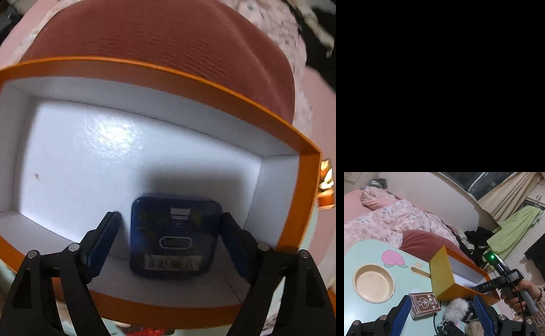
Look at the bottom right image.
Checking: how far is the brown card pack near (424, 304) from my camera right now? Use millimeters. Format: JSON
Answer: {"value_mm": 158}
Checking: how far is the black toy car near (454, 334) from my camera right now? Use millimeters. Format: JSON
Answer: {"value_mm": 138}
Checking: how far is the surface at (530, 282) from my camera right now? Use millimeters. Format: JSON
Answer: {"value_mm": 180}
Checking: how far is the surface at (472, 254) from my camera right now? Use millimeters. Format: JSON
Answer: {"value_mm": 1300}
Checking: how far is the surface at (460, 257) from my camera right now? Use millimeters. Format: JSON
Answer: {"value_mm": 309}
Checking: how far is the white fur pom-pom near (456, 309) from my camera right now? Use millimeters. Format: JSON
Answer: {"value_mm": 169}
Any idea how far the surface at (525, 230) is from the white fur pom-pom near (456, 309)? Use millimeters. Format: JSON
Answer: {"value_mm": 1247}
